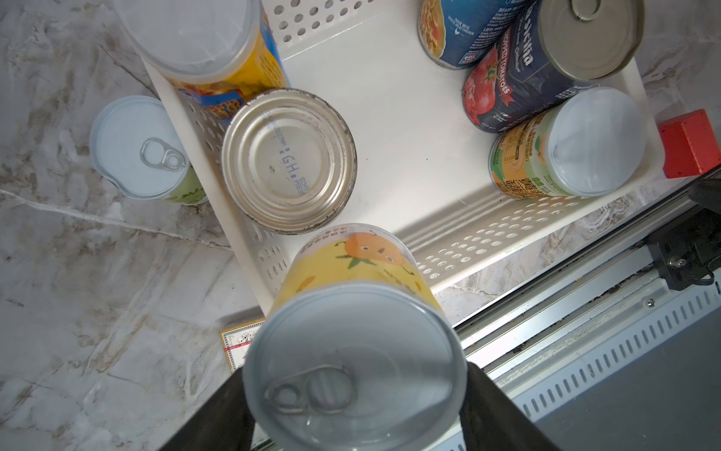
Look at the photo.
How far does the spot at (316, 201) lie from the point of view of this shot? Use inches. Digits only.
6.3
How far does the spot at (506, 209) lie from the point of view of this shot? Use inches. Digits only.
10.9
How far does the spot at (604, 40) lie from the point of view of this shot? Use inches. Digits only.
6.7
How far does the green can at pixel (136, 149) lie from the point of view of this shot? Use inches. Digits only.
7.8
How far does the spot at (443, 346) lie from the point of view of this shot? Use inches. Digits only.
3.3
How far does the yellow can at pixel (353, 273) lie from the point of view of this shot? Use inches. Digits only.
3.3
